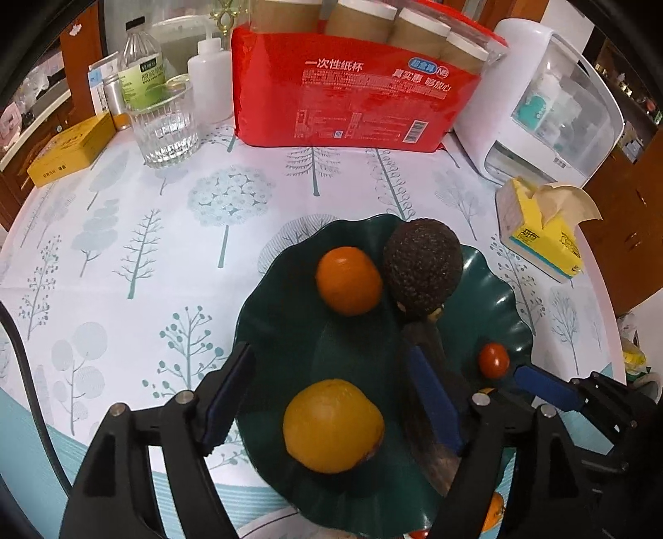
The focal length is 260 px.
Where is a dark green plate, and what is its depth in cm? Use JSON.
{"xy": [302, 343], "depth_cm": 16.3}
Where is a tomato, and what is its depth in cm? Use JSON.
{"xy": [493, 358], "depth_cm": 15.9}
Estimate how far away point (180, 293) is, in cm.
17.3
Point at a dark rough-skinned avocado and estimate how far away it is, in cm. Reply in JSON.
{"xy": [422, 263], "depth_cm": 15.6}
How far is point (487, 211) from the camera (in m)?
0.283
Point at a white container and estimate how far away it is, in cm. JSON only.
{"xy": [208, 100], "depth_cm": 24.3}
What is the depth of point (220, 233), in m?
0.203
